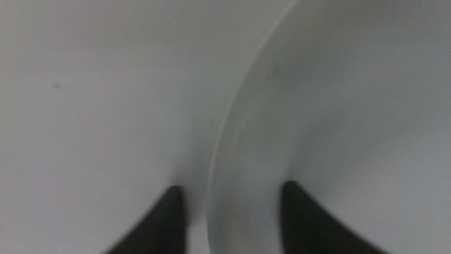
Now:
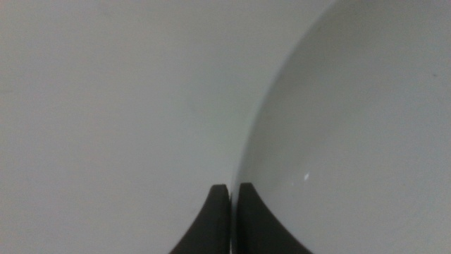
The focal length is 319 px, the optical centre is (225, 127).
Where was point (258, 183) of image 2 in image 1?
moved
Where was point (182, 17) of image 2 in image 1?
out of view
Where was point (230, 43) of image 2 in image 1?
out of view
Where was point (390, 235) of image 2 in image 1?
out of view
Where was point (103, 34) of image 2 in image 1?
out of view
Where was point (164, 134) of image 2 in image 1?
out of view
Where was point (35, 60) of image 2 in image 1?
out of view
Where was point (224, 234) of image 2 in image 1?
on the gripper
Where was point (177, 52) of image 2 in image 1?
out of view
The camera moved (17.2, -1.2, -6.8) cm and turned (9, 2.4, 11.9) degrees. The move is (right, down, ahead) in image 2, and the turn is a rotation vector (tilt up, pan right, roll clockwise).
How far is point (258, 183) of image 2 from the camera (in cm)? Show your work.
In image 1: it moved, so can't triangulate
Estimated depth ≈ 14.2 cm
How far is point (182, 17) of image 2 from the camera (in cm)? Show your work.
In image 1: out of view, so can't triangulate
Estimated depth ≈ 20.1 cm
